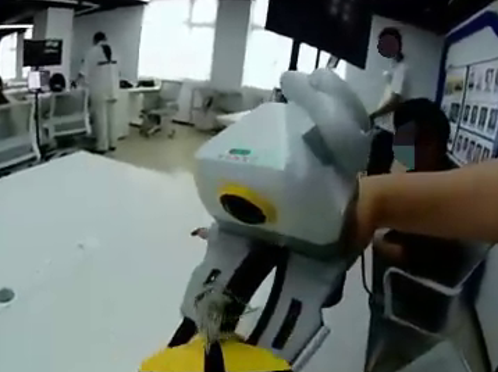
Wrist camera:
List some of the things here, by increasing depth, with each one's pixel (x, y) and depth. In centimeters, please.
1. black wall-mounted screen: [46, 52]; 289.2 cm
2. white office chair: [68, 115]; 291.3 cm
3. computer monitor: [36, 81]; 300.0 cm
4. white office chair: [159, 117]; 471.1 cm

